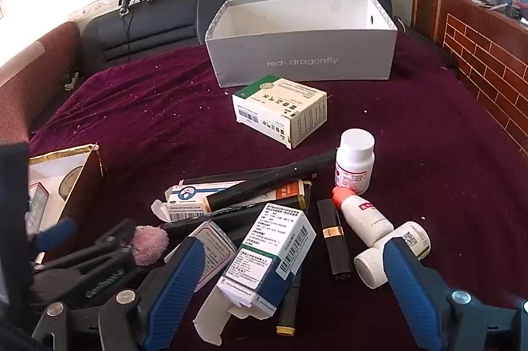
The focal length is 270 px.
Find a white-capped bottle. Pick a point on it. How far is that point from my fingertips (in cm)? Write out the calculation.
Where the fingertips would meet: pixel (294, 245), depth ≈ 12.9 cm
White-capped bottle: pixel (354, 154), depth ≈ 22.9 cm
Ahead = object depth - fingertip depth = 22.9 - 12.9 = 10.0 cm
Right of the fingertips ≈ 5.2 cm
Down from the fingertips ≈ -5.0 cm
Total distance = √(ahead² + right² + down²) = √(10.0² + 5.2² + (-5.0)²) = 12.3 cm
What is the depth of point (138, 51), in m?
1.241
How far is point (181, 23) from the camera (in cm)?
120.4
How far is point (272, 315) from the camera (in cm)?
17.3
